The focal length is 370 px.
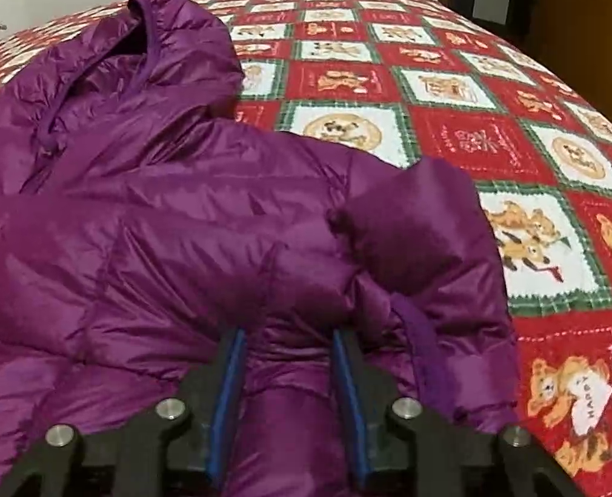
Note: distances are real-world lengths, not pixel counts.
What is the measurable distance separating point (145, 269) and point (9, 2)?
230.3 cm

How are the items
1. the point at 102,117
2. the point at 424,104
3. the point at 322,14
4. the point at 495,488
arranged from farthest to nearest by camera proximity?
the point at 322,14, the point at 424,104, the point at 102,117, the point at 495,488

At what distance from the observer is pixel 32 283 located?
0.406 ft

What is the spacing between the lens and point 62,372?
0.107 meters

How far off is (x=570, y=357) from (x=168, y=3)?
0.393 metres

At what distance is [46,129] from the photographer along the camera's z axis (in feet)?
0.694

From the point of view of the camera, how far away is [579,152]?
236mm

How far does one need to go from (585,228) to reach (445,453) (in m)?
0.185

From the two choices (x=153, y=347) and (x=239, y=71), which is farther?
(x=239, y=71)

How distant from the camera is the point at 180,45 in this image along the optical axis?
26.6 cm

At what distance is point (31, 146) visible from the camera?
19.1 centimetres

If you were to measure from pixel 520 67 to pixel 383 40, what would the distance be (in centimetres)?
18.1

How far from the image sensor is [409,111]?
0.258 m

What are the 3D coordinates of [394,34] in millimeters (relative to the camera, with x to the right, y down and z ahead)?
(119, -277, 419)

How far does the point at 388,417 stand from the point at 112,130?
0.201m

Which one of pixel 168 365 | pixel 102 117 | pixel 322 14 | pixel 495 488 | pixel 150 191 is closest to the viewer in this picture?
pixel 495 488

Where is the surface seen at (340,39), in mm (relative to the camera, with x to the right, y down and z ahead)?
(44, -246, 391)

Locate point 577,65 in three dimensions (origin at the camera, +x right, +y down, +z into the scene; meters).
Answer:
(1.601, -1.050, 1.538)

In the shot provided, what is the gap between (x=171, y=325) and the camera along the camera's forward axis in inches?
4.73

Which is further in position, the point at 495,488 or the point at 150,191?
the point at 150,191

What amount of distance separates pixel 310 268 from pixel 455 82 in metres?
0.287

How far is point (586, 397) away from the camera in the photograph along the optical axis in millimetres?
108

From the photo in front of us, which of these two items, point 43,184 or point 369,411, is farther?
point 43,184
